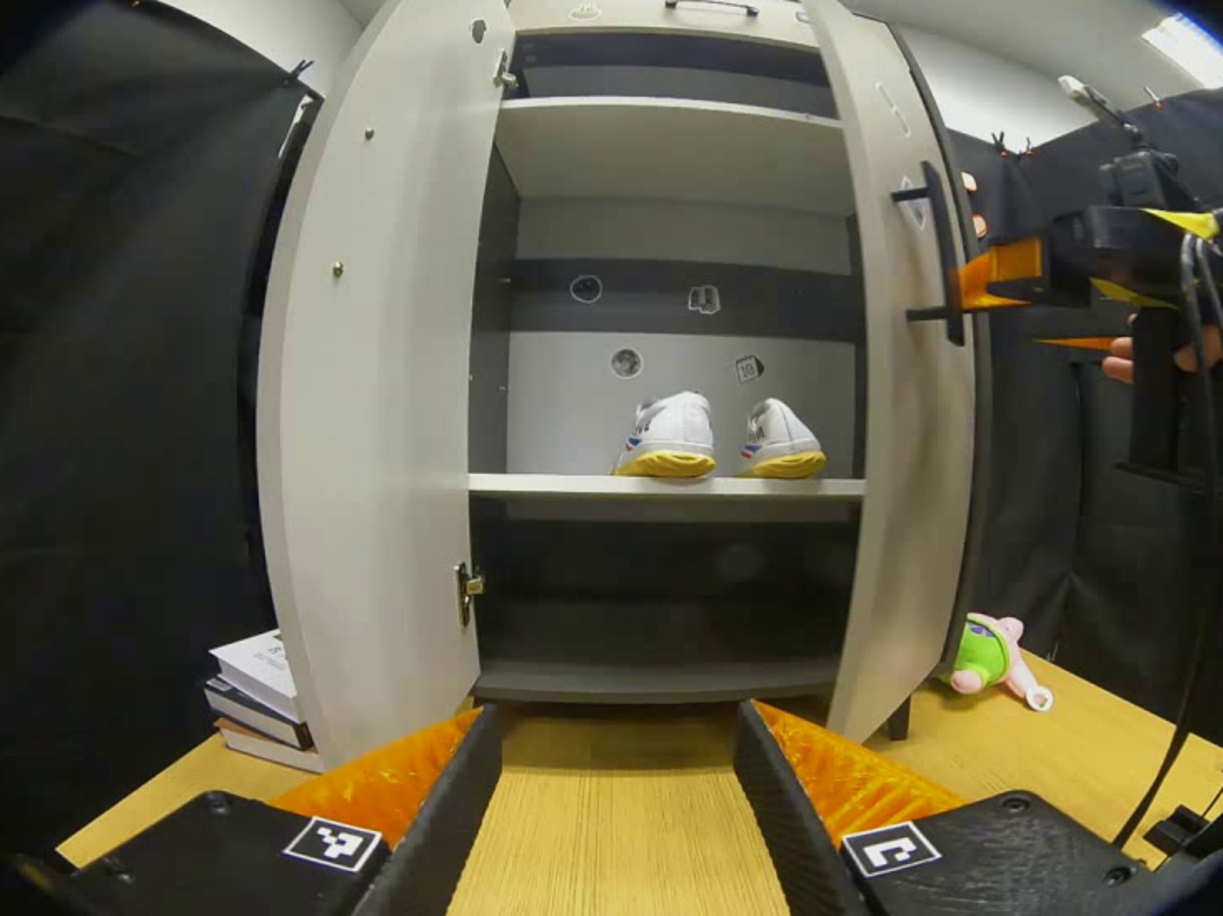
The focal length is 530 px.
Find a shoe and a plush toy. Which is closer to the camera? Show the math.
Shoe: at (669, 436), depth: about 42.1 cm
Plush toy: at (988, 656), depth: about 52.5 cm
Compare the depths: 42.1 < 52.5
Closer: shoe
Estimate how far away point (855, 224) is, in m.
0.628
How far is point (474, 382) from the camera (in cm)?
51.3
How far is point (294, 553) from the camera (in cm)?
19.2
